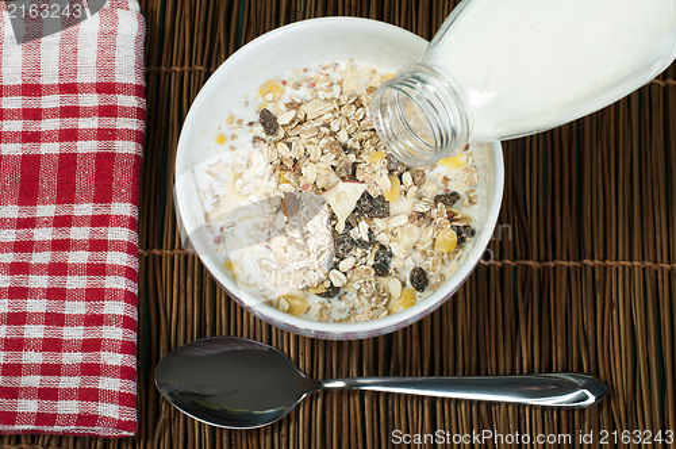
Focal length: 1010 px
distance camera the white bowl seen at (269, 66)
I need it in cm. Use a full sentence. The distance from the camera to the white bowl seen at (269, 66) is 44.1 centimeters.
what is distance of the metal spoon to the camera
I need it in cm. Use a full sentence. The metal spoon has a depth from the camera of 43.2 centimeters.
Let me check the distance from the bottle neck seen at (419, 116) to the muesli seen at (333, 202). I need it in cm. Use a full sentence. The distance from the bottle neck seen at (419, 116) to the muesli seen at (333, 202) is 5.0 centimeters.
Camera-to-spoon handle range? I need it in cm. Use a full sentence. The distance from the camera to the spoon handle is 43.1 centimeters.
